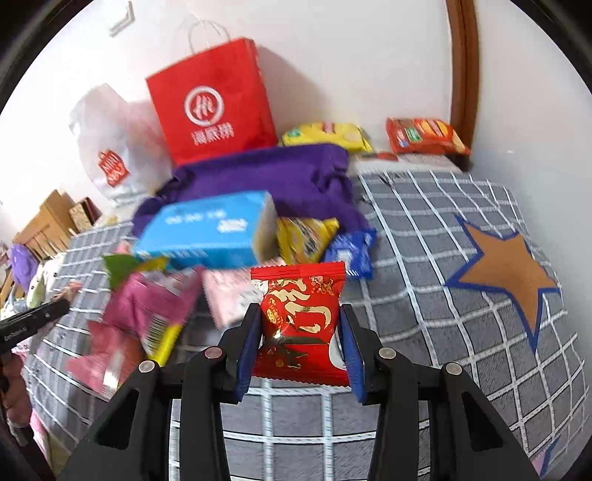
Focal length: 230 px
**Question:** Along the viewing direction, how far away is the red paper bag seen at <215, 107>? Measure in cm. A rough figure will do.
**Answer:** Approx. 35 cm

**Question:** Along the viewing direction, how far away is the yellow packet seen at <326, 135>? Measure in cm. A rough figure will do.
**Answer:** Approx. 41 cm

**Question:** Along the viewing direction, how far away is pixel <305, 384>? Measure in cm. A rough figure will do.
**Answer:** Approx. 14 cm

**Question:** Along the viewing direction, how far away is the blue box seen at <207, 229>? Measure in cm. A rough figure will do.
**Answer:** Approx. 20 cm

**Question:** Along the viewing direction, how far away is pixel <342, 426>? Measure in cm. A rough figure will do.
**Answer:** Approx. 12 cm

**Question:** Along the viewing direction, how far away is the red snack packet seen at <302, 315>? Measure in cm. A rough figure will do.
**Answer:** Approx. 11 cm

